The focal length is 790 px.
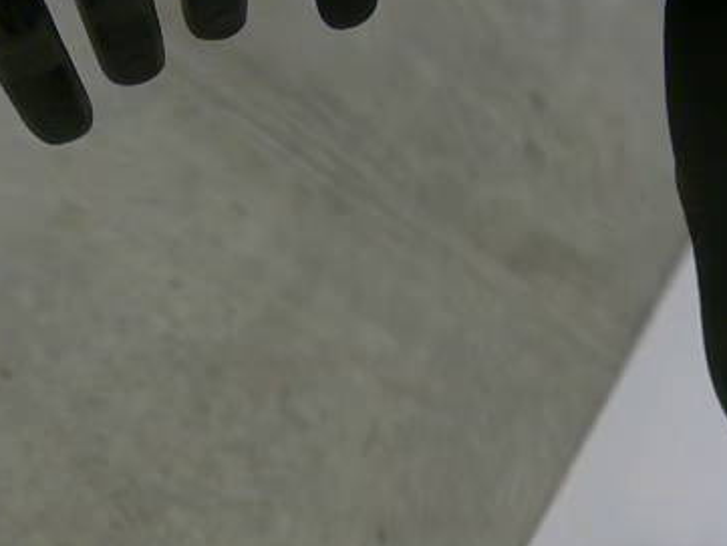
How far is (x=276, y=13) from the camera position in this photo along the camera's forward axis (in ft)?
1.922

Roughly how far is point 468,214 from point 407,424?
0.163 metres

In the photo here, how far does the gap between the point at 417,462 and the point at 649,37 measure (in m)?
0.391

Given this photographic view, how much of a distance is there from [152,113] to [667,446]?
412 mm

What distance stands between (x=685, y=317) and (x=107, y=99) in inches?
17.28

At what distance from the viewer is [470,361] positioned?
22.93 inches

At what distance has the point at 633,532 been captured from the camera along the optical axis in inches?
18.75

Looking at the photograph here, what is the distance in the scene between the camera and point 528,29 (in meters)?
0.628

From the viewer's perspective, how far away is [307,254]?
567 mm

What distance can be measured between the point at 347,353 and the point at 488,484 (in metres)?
0.143

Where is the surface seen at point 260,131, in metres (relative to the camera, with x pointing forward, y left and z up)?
(0.571, 0.073, 0.100)

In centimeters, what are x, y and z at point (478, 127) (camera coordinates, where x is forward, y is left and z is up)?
(60.8, -8.7, 11.0)

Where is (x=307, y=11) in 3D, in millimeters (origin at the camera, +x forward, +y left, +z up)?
(591, 41, 191)

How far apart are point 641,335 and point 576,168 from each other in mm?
140

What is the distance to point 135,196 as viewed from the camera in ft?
1.793

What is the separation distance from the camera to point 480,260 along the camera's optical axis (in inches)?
23.40

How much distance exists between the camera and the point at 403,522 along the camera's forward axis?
0.556 metres

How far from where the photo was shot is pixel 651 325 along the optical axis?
1.998ft
